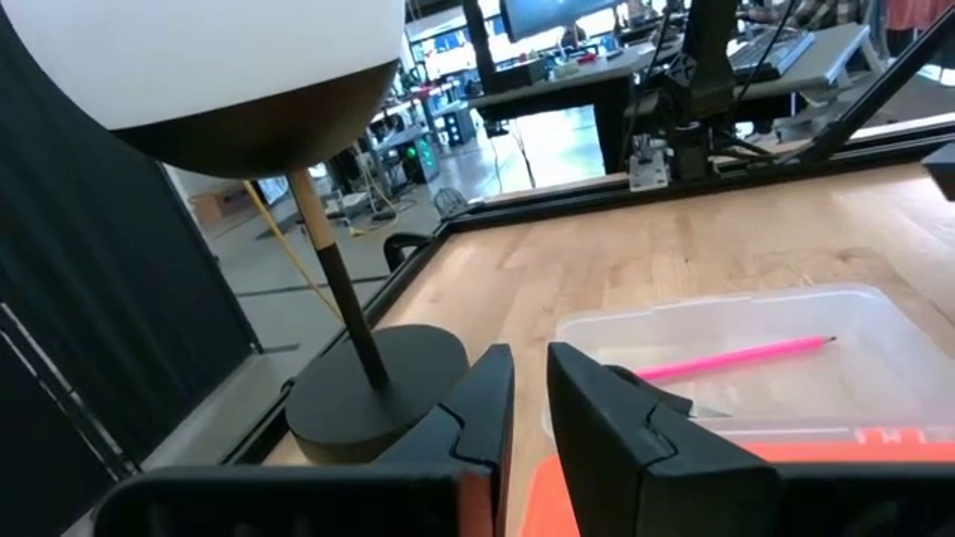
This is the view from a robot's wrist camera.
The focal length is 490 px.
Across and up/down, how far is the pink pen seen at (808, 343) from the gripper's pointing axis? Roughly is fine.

21 centimeters to the right / 10 centimeters down

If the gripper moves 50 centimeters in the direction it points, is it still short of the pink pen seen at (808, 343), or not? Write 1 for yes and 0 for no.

0

